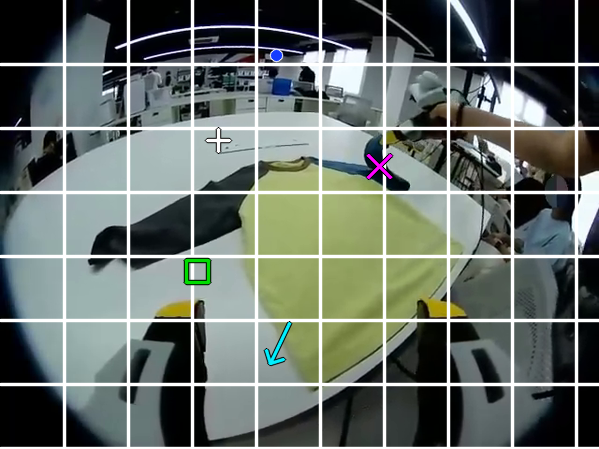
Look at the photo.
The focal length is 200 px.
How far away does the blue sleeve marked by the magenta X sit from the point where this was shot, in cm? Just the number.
44.6

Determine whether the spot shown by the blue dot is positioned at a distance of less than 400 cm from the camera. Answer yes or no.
No

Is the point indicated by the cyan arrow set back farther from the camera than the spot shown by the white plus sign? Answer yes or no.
No

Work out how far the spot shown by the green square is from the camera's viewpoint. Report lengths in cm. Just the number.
21.3

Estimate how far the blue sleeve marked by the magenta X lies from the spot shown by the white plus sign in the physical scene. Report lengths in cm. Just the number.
50.8

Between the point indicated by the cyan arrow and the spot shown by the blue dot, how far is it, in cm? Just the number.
770.3

